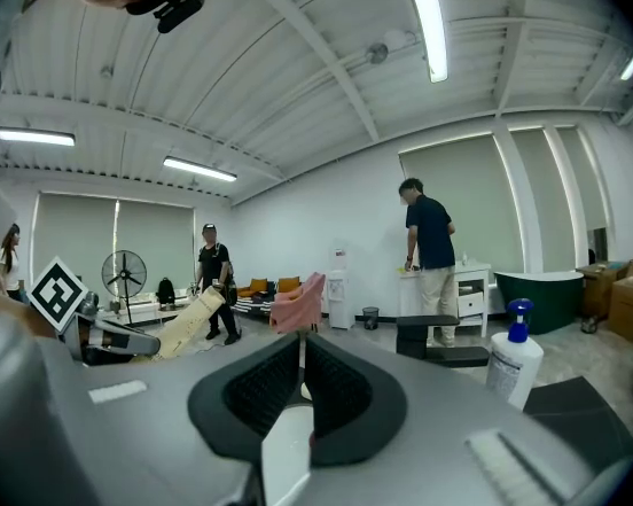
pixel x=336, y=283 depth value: 2.38 meters
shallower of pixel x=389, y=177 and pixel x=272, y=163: pixel x=389, y=177
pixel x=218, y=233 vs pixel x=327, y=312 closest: pixel x=327, y=312
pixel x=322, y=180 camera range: 2.92 meters
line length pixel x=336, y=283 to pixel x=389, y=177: 1.75 meters
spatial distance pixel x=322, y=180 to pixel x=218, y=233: 2.80 meters
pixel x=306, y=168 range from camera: 2.88 meters
